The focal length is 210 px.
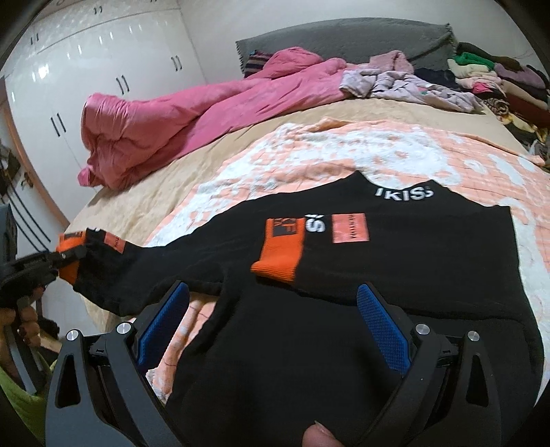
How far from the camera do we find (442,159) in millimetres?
313

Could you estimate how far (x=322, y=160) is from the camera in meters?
0.401

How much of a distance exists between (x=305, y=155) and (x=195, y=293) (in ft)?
1.135

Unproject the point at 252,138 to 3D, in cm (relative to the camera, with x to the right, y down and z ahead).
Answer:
(-6.9, -28.5, 64.0)

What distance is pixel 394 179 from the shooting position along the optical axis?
1.005ft

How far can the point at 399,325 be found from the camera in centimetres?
6.9

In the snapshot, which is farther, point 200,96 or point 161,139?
point 200,96

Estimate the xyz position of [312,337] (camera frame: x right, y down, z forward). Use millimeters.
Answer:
(35, 100, 168)

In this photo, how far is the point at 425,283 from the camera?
6.57 inches

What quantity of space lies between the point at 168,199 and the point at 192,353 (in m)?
0.392

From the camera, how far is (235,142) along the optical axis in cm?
65.9

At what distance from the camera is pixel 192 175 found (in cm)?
51.9

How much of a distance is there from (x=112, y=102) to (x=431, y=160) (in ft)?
3.089

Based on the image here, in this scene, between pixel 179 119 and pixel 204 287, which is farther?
pixel 179 119

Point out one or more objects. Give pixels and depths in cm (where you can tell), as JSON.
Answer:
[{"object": "small black sweater", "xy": [395, 261], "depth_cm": 19.6}, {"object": "grey headboard", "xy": [344, 38]}, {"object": "pink duvet", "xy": [179, 114], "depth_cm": 67.3}]

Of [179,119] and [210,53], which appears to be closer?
[179,119]

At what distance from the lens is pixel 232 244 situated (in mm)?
267

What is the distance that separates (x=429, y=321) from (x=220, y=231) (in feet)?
0.920
